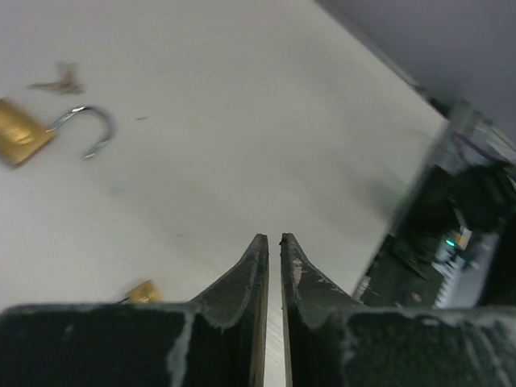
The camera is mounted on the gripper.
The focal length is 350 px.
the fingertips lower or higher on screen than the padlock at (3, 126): lower
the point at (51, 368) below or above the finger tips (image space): below
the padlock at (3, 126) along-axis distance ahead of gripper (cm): 20.6
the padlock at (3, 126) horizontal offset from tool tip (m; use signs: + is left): +0.285
